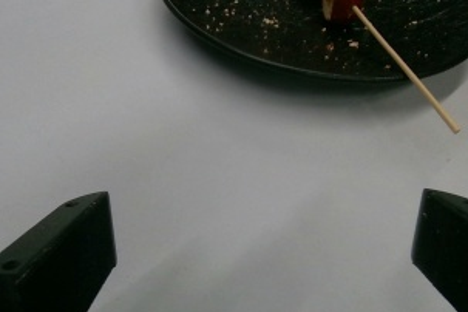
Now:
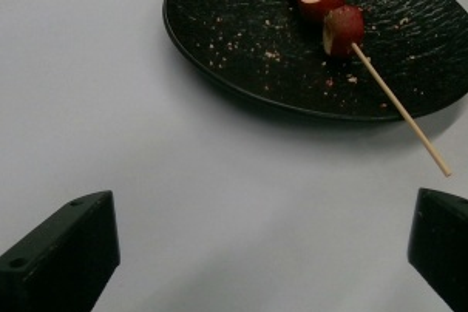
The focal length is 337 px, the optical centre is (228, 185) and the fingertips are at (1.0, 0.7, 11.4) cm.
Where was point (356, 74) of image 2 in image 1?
[357, 39]
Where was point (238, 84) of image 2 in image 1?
[237, 46]
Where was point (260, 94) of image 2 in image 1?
[259, 56]
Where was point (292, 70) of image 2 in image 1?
[291, 35]
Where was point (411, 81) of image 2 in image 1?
[414, 44]
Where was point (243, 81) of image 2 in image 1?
[241, 43]
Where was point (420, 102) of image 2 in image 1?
[425, 64]
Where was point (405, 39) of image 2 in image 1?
[406, 5]
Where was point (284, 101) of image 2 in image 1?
[285, 62]
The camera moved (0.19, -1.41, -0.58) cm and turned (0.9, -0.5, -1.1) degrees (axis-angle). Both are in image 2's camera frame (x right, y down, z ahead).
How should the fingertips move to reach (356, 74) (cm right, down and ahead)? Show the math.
Same point in image 1: (357, 39)
Lens distortion: small
Corrected for the turn = (357, 39) rotated by (-0.9, 0.5, 1.1) degrees = (362, 47)
Disparity in y = 47 − 74 = -27 px
Pixels from centre = 47 − 185 = -138 px
Depth = (focal length × move down − pixels from centre × move ahead) / disparity = (337 × (-1.41) − (-138) × (-0.58)) / (-27) = (-475.17 − 80.04) / (-27) = -555.21 / (-27) = 20.6 cm
Right of the camera = (x − centre x) × depth / focal length = (356 − 228) × 20.6 / 337 = 7.8 cm
Down from the camera = (y − centre y) × depth / focal length = (74 − 185) × 20.6 / 337 = -6.8 cm
Offset = (right, down, depth) − fingertips = (7.8, -6.8, 20.6) − (1.0, 0.7, 11.4) = (6.8, -7.5, 9.2) cm
Between the fingers? no
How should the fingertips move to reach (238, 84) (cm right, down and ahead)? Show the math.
Same point in image 1: (237, 46)
Lens distortion: small
Corrected for the turn = (237, 46) rotated by (-0.9, 0.5, 1.1) degrees = (242, 52)
Disparity in y = 52 − 84 = -32 px
Pixels from centre = 52 − 185 = -133 px
Depth = (focal length × move down − pixels from centre × move ahead) / disparity = (337 × (-1.41) − (-133) × (-0.58)) / (-32) = (-475.17 − 77.14) / (-32) = -552.31 / (-32) = 17.3 cm
Right of the camera = (x − centre x) × depth / focal length = (238 − 228) × 17.3 / 337 = 0.5 cm
Down from the camera = (y − centre y) × depth / focal length = (84 − 185) × 17.3 / 337 = -5.2 cm
Offset = (right, down, depth) − fingertips = (0.5, -5.2, 17.3) − (1.0, 0.7, 11.4) = (-0.5, -5.9, 5.9) cm
Between the fingers? no
